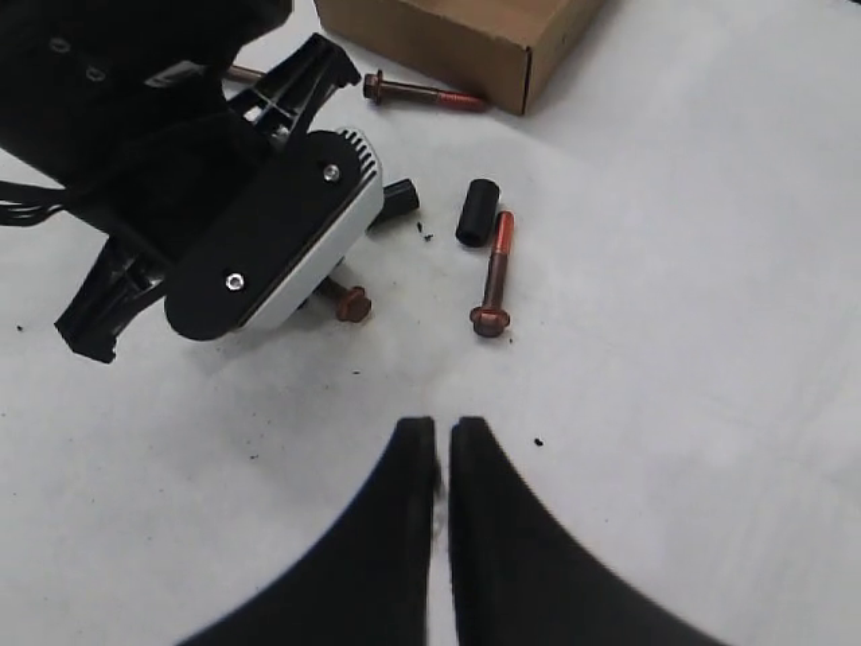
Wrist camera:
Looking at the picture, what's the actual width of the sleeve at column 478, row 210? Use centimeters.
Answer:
Around 1.9 centimeters
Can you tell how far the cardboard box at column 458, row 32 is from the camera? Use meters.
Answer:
Around 0.364 meters
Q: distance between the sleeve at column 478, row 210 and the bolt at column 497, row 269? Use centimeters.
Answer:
Around 3.5 centimeters
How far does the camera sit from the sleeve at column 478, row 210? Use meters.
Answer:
Around 0.355 meters
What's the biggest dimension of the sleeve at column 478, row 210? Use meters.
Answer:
Around 0.039 meters
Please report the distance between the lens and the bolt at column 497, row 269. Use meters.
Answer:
Around 0.345 meters
